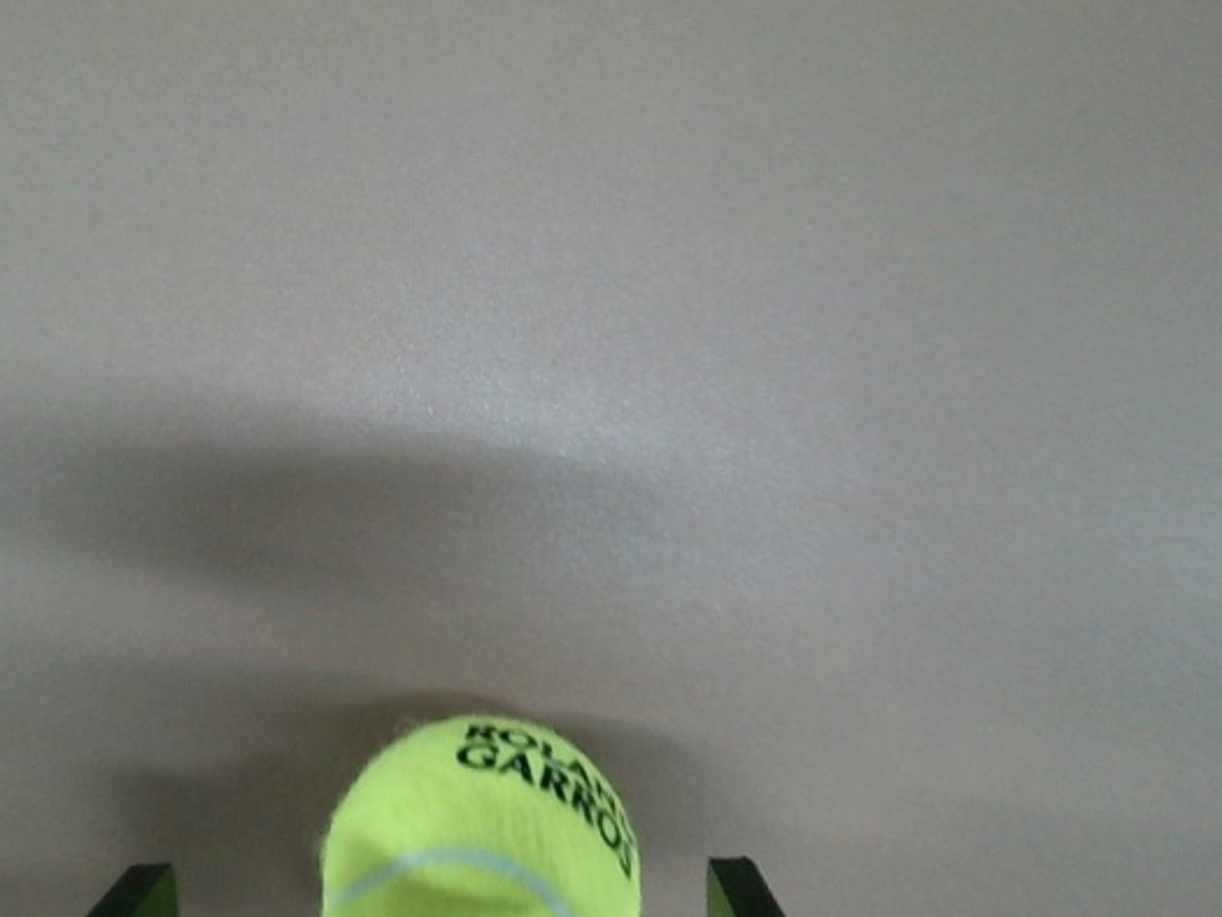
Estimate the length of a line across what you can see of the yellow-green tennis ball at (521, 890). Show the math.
Physical size: about 6.4 cm
Endpoints: (322, 890), (641, 890)
Size in the image = 641 - 322 = 319 px
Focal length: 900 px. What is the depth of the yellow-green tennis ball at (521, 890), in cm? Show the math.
Distance from the camera = focal length * physical size / size in the image = 900 * 6.4 / 319 = 18.1 cm
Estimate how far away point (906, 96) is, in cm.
21.3
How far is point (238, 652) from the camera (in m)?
0.216
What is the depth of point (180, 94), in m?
0.204
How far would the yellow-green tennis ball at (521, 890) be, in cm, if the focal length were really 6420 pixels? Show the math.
Distance from the camera = focal length * physical size / size in the image = 6420 * 6.4 / 319 = 128.8 cm
